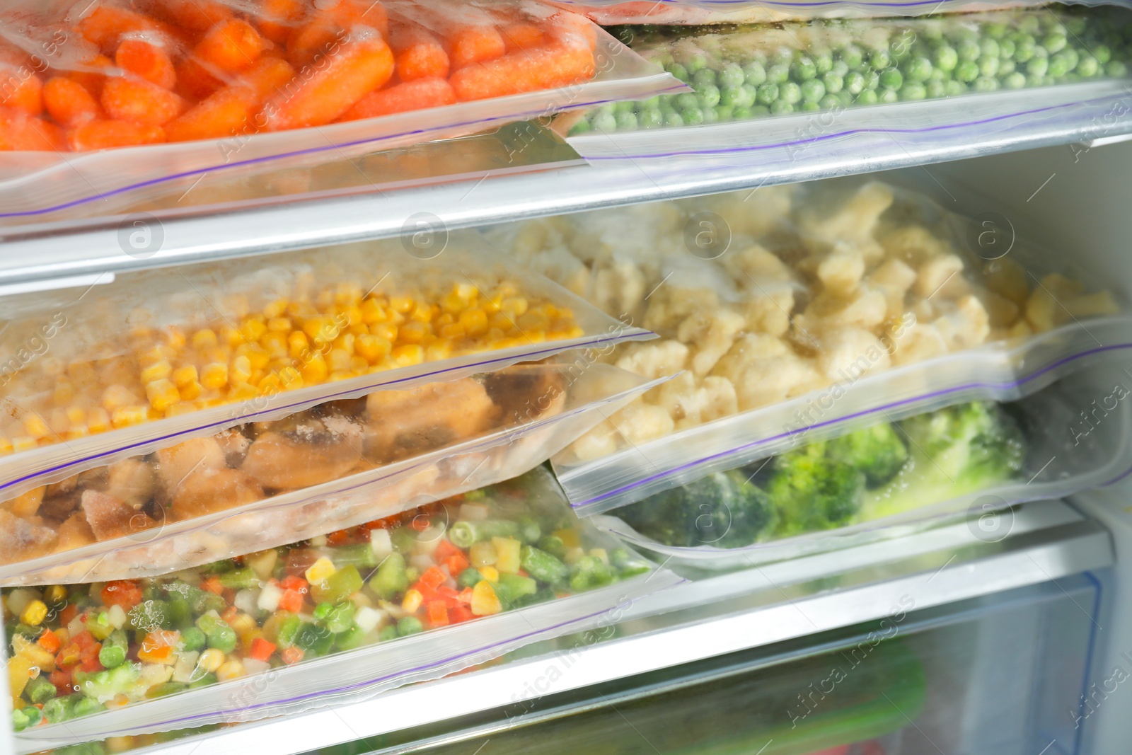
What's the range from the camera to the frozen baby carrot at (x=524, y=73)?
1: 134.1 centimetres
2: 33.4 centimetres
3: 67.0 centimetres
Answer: 2
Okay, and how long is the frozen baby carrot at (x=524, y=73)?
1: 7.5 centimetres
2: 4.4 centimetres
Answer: 2
